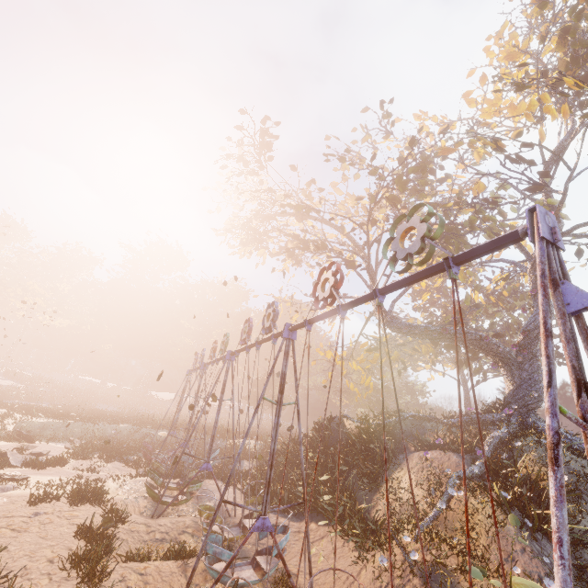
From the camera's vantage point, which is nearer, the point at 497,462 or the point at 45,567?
the point at 45,567

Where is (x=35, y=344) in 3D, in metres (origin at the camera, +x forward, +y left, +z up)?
(79.12, 69.61, -13.48)

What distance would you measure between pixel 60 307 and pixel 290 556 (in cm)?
6679

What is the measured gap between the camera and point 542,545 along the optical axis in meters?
8.05

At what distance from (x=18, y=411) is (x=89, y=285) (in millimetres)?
48918

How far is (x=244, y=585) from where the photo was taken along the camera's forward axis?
7.15 m

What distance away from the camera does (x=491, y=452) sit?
39.9 feet

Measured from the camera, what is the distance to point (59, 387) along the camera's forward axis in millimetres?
52156

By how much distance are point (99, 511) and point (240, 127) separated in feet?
70.6

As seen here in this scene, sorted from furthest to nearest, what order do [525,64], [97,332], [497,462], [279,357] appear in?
[97,332] → [279,357] → [497,462] → [525,64]

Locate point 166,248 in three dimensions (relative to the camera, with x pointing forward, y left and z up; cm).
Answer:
(7769, 3362, 1202)

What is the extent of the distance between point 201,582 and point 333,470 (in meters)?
7.71

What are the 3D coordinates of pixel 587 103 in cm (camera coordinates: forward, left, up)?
(1938, -1934, 1256)

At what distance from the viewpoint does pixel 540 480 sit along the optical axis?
409 inches

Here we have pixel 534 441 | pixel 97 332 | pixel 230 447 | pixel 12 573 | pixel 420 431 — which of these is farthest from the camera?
pixel 97 332

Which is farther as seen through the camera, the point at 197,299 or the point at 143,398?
the point at 197,299

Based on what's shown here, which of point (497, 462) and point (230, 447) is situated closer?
point (497, 462)

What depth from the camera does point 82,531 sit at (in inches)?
320

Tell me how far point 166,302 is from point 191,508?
6720cm

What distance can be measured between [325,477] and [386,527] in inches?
117

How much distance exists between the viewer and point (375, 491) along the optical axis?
12.3 meters

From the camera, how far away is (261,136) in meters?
20.5

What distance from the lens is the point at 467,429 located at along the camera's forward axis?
50.2 feet
